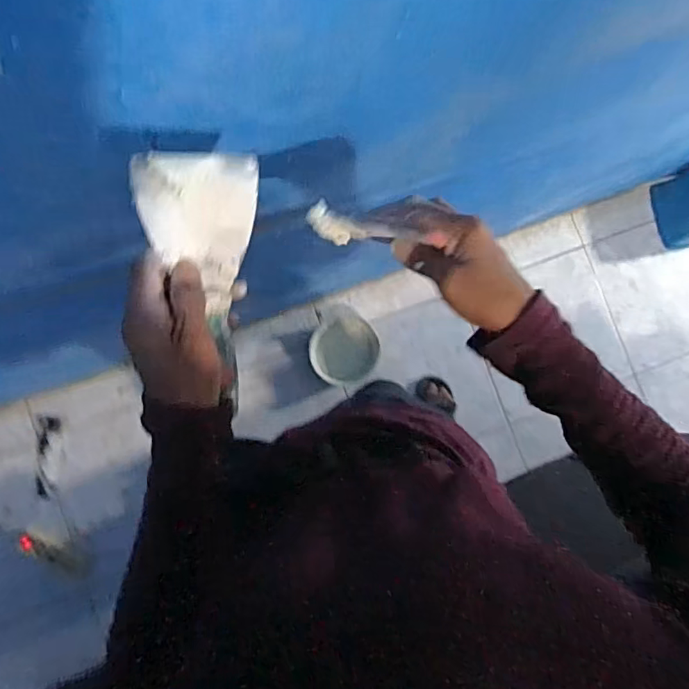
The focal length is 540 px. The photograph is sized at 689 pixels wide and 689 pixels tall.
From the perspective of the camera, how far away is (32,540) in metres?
1.421

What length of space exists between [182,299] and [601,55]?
50.9 centimetres

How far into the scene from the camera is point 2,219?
1302 millimetres

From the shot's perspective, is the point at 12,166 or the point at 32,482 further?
the point at 32,482

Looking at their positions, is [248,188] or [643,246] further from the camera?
[643,246]

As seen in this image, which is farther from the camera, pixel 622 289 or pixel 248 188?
pixel 622 289

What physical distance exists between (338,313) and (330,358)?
0.428 feet

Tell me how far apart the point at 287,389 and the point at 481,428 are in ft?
1.861

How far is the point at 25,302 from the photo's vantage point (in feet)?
4.660

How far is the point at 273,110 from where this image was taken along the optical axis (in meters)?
0.446

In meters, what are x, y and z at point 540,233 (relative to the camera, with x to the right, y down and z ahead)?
(0.571, -0.326, 1.581)

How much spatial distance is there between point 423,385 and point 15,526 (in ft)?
3.847

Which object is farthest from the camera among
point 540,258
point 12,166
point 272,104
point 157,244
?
point 540,258

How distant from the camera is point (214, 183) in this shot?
394 millimetres

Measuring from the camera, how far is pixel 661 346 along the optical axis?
1.533 meters

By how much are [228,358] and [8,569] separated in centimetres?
145.8

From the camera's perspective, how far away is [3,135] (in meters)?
1.208

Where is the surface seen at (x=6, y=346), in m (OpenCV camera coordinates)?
(-0.887, 0.006, 1.422)

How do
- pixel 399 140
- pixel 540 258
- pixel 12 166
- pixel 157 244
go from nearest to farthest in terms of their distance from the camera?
pixel 157 244 < pixel 399 140 < pixel 12 166 < pixel 540 258

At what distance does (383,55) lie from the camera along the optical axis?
0.442 metres

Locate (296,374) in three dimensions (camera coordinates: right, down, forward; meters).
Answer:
(-0.135, 0.086, 1.539)

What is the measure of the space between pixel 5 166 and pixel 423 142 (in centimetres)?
107.6

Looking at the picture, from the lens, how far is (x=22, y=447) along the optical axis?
1.450 meters
